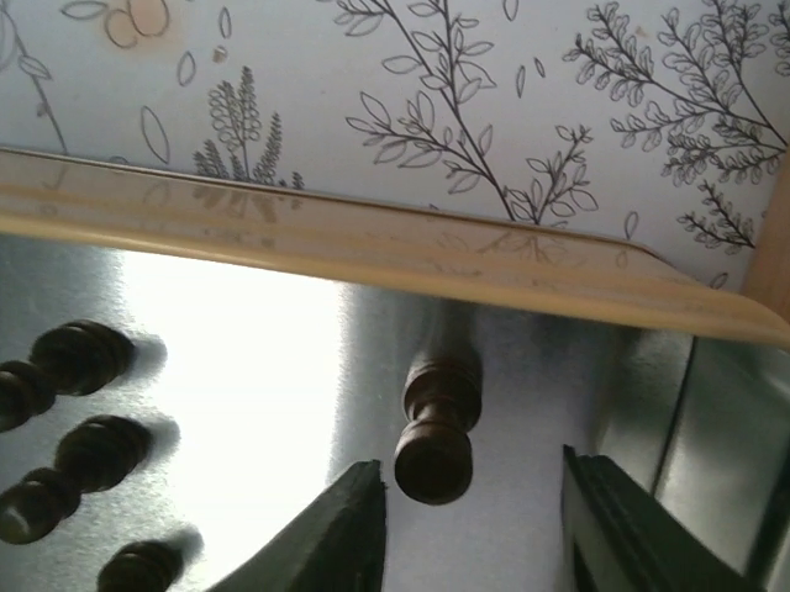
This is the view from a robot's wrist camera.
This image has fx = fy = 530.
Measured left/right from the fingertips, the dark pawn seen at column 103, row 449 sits 8.3 cm left.
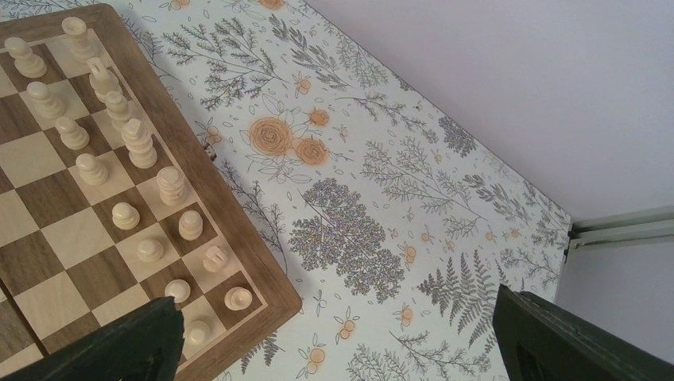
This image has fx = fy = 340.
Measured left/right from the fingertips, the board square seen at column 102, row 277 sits 15.9 cm left.
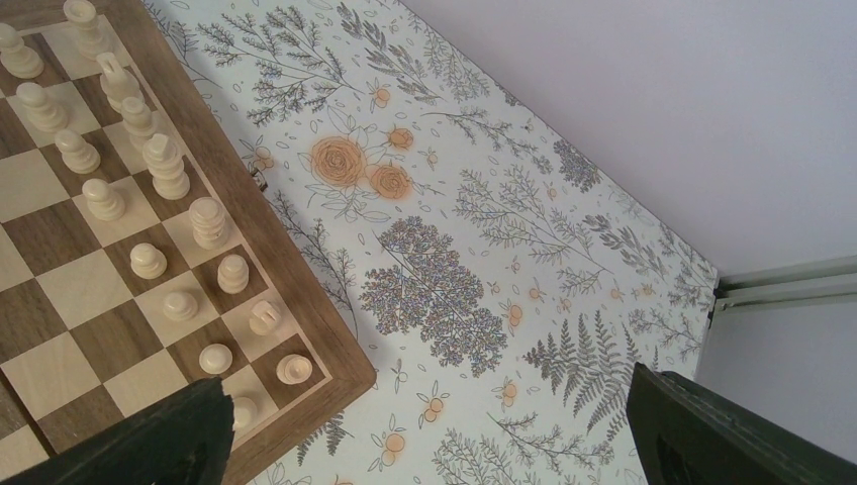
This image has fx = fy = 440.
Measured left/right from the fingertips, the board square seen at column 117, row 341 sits 16.2 cm left.
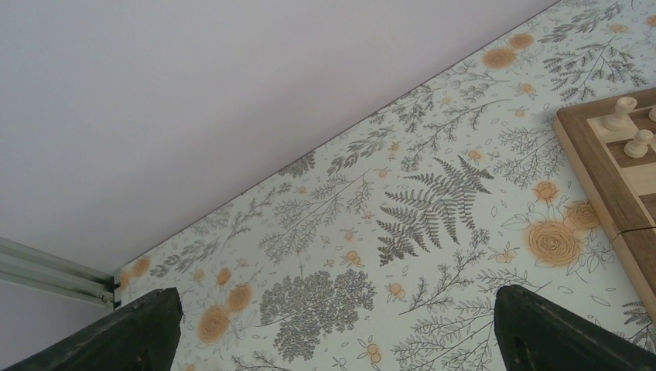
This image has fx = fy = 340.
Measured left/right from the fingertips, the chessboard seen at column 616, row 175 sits 25.4 cm right.
